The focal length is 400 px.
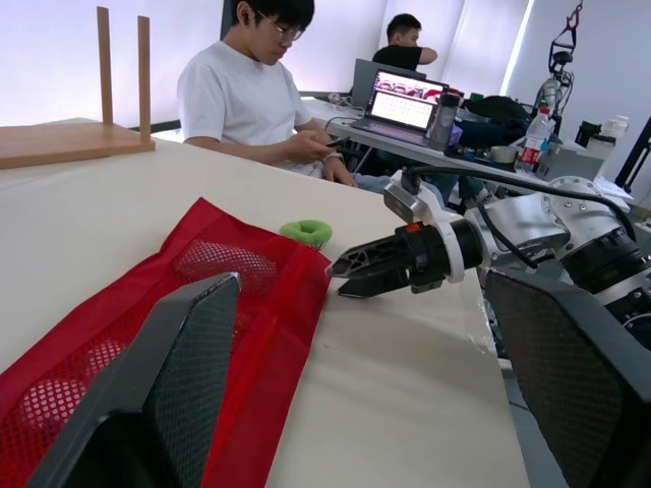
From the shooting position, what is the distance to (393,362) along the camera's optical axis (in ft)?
1.057

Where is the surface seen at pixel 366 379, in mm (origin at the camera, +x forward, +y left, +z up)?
(301, -30, -98)

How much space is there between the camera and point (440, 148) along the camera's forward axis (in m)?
1.307

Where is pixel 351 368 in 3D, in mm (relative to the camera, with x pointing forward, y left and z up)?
(307, -19, -92)

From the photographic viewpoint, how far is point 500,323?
0.320 feet

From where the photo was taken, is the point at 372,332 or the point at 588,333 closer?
the point at 588,333

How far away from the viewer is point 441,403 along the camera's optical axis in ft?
0.971

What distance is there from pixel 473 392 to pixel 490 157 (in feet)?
3.860

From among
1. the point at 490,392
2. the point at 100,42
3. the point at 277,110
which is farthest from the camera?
the point at 277,110

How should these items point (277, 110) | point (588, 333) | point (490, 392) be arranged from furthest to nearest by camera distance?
point (277, 110) → point (490, 392) → point (588, 333)

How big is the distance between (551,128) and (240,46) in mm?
972

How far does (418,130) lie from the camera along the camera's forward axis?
4.750 ft

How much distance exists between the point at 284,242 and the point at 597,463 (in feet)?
1.137

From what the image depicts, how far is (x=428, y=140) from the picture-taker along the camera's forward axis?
53.09 inches

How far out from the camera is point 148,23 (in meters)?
0.573

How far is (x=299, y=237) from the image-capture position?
437 mm

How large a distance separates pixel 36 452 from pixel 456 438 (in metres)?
0.242

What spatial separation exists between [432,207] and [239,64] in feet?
2.728

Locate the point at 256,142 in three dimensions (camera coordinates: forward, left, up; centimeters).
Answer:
(107.0, 18.8, 28.3)

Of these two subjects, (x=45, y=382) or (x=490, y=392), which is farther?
(x=490, y=392)

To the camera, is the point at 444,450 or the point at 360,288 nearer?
the point at 444,450

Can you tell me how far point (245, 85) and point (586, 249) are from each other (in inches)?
35.48

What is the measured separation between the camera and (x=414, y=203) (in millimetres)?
366
